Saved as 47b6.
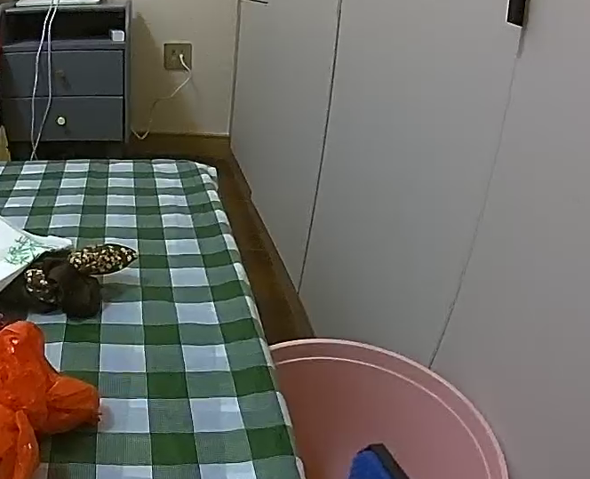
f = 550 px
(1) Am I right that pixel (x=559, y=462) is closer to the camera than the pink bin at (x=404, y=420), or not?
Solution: Yes
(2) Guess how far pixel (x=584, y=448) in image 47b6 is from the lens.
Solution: About 32.1 centimeters
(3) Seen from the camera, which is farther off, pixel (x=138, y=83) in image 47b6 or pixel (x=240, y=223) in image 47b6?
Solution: Pixel (x=138, y=83) in image 47b6
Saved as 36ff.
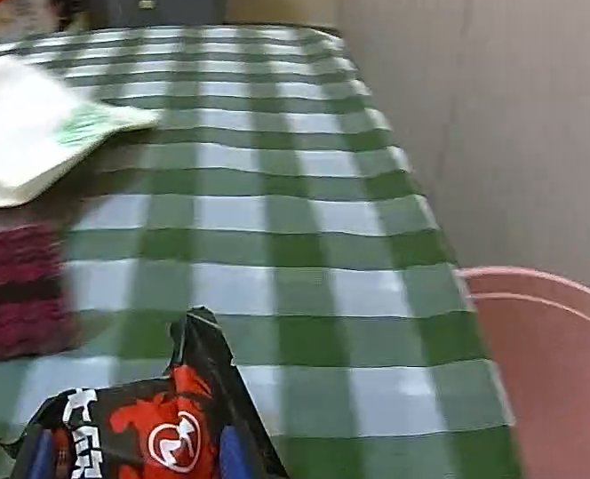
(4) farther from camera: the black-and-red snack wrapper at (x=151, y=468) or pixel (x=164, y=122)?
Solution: Pixel (x=164, y=122)
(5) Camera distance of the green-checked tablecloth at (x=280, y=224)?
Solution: About 27.1 centimeters
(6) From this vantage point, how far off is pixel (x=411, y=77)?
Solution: About 91.3 centimeters
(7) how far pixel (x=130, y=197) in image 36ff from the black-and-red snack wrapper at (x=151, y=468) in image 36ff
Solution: About 19.9 centimeters
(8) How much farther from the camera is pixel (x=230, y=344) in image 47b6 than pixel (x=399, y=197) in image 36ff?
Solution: 10.1 centimeters
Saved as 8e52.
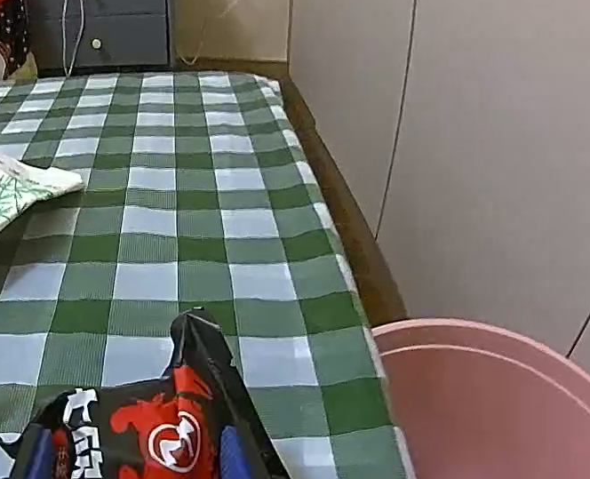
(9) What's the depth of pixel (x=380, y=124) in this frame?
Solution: About 82.0 centimeters
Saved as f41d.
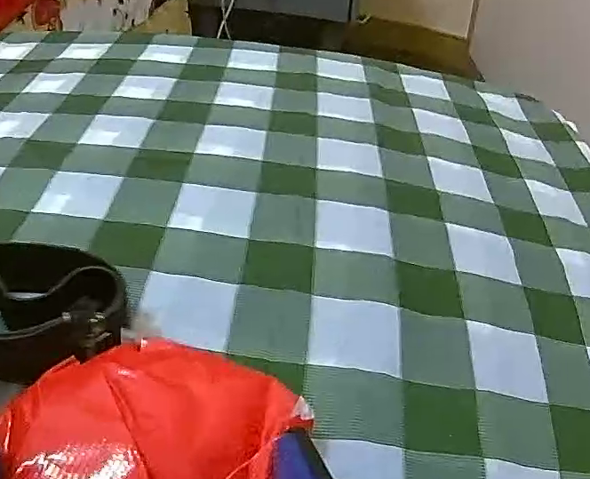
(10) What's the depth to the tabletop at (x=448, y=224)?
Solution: About 24.5 centimeters
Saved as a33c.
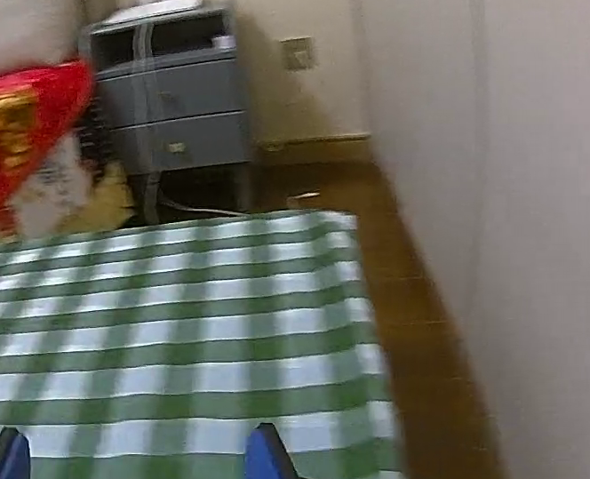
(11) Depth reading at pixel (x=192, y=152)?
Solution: About 123.0 centimeters
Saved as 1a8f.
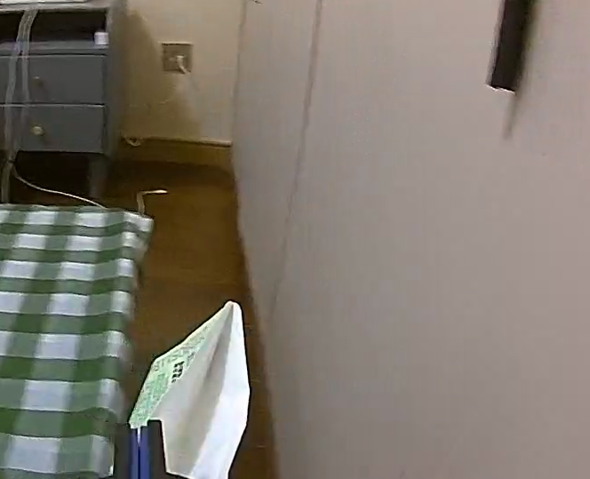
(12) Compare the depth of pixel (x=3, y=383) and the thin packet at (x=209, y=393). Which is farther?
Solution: Pixel (x=3, y=383)
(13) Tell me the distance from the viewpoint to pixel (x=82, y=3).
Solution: About 116.5 centimeters
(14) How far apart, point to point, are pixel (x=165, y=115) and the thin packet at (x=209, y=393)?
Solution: About 154.7 centimeters
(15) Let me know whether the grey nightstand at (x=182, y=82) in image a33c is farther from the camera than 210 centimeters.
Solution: No
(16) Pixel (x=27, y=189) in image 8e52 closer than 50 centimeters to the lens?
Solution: Yes
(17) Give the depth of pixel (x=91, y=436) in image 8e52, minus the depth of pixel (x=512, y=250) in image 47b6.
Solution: -32.4 centimeters
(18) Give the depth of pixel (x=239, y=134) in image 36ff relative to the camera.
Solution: About 35.0 centimeters
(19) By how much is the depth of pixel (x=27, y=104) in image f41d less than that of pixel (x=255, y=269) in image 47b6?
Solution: 88.8 centimeters
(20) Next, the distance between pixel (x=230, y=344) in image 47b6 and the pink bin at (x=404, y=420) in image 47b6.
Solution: About 19.4 centimeters
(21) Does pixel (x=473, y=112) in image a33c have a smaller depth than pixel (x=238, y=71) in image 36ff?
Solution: No
